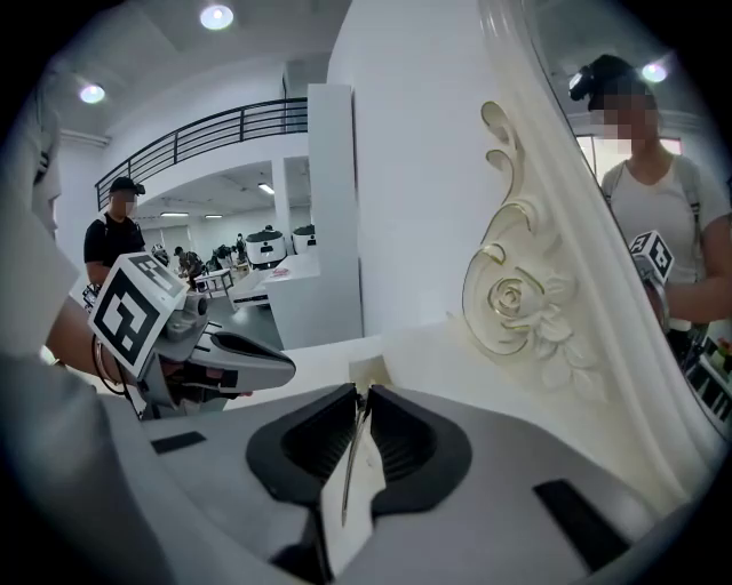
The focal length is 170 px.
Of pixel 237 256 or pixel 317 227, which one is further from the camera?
pixel 237 256

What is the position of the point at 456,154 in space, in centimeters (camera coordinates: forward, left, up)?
(22.4, -15.5, 24.6)

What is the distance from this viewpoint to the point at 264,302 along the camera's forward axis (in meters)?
1.003

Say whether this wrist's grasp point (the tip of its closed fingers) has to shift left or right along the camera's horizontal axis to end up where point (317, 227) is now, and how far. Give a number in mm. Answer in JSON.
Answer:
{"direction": "left", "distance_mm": 262}

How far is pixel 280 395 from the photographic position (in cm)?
26.2

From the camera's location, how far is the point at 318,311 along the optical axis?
1.097m

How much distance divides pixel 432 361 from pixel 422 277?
243 mm

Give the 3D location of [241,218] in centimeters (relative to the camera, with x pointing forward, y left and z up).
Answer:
(333.6, 290.7, 188.2)

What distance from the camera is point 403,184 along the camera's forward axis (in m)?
0.418

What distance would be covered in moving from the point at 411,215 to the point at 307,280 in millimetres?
759

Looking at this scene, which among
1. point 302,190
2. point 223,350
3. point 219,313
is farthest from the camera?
point 302,190

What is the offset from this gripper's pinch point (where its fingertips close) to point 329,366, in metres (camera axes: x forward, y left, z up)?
(0.224, 0.065, -0.082)

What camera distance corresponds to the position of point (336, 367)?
32.7 centimetres

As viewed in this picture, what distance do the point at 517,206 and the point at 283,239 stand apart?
8.282ft

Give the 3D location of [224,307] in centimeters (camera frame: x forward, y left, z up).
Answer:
(247.2, 240.7, -15.5)

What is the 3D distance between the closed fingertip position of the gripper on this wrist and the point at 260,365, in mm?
97

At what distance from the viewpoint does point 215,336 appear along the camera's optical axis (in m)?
0.140

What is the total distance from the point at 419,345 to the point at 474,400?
0.357ft

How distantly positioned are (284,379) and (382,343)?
0.492 feet

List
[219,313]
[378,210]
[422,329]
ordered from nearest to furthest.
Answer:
[422,329] → [378,210] → [219,313]

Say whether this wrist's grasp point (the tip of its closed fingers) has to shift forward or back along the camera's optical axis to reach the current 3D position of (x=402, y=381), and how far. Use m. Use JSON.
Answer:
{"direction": "forward", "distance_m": 0.082}

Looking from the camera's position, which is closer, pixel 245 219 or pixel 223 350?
pixel 223 350

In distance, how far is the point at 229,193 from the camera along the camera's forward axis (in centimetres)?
293.2

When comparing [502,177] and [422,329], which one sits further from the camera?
[422,329]

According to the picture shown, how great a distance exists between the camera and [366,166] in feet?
2.186

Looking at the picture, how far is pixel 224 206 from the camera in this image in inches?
120.47

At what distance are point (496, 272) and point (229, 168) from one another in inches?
146.33
